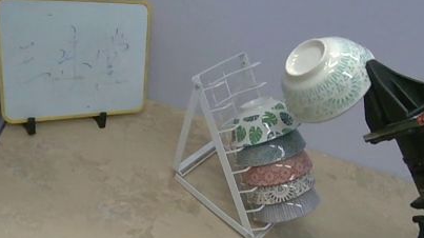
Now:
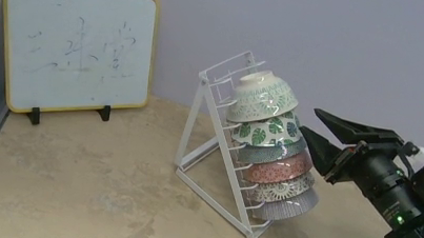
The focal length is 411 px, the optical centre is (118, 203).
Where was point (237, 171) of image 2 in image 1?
[235, 174]
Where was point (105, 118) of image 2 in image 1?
[102, 125]
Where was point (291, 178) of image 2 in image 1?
[291, 180]
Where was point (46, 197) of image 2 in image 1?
[44, 207]
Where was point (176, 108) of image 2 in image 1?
[173, 112]
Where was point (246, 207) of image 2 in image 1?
[247, 211]
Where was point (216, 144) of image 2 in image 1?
[213, 148]
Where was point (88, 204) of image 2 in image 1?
[86, 213]
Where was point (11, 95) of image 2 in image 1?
[5, 106]
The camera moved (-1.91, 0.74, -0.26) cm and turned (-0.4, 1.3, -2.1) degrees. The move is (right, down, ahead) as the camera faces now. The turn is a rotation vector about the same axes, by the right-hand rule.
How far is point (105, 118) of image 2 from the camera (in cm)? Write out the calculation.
Match in image 1: (102, 125)
Lens distortion: small
With the camera's turn undone = (102, 125) rotated by (0.4, -1.3, 2.1) degrees = (96, 121)
Shift in x = 96 - 105 = -9 px, too small to triangulate
Depth: about 82.9 cm
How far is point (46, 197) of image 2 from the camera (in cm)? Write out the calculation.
Match in image 1: (44, 207)
Lens distortion: small
With the camera's turn undone = (44, 207) rotated by (0.4, -1.3, 2.1) degrees = (34, 201)
Shift in x = 34 - 46 = -12 px
Pixels from centre = 34 - 118 = -84 px
Depth = (focal length * move right - pixels from centre * move ahead) / shift = (411 * (-1.91) - (-84) * (-0.26)) / (-12) = (-785.01 - 21.84) / (-12) = -806.85 / (-12) = 67.2 cm
